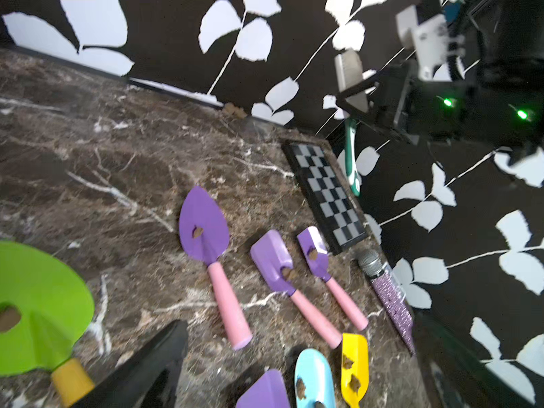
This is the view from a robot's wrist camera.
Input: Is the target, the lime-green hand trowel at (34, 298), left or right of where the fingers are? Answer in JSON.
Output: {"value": "left"}
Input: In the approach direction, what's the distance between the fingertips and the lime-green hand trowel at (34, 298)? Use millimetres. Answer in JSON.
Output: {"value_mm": 80}
